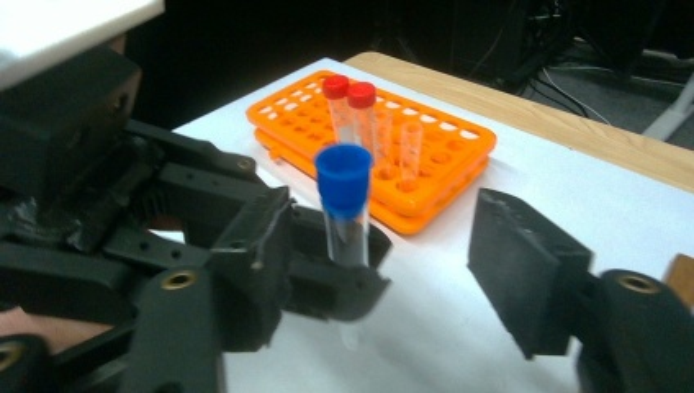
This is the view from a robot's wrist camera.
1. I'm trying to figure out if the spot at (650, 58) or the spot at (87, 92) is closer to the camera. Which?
The spot at (87, 92).
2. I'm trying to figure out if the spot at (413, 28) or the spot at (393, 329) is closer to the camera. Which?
The spot at (393, 329).
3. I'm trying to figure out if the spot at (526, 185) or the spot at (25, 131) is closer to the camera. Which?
The spot at (25, 131).
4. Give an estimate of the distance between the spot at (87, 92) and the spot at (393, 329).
218 millimetres.
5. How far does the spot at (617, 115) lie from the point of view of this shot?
1410 millimetres.
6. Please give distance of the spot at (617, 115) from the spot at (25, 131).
1789 millimetres.
